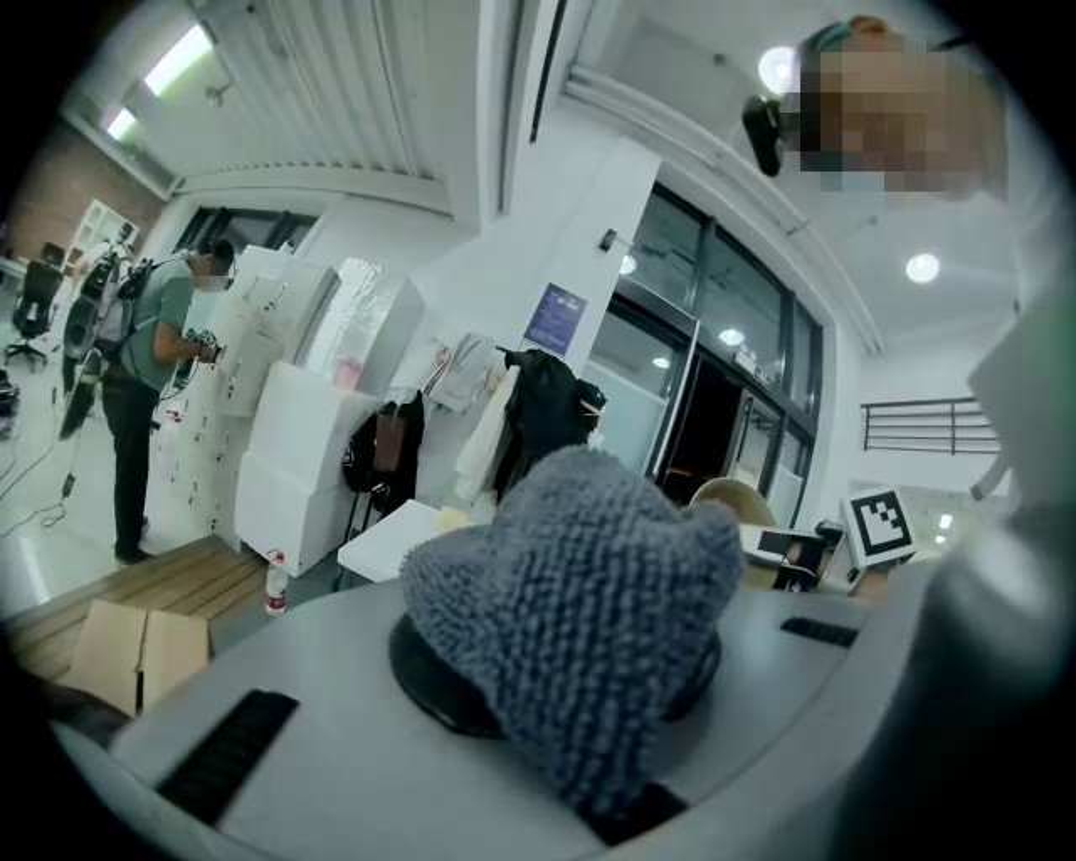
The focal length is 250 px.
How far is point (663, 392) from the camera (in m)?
2.160
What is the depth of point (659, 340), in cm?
219.1
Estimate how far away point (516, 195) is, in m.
1.557
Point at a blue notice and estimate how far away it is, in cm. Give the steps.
Position in the image: (555, 316)
Opposite edges: (534, 311), (575, 332)
Size in the image = √((575 − 534)² + (332 − 311)²) = 46 px
True size ≈ 29.4 cm
Distance = focal length × true size / size in the image = 250 × 29.4 / 46 = 159.8 cm
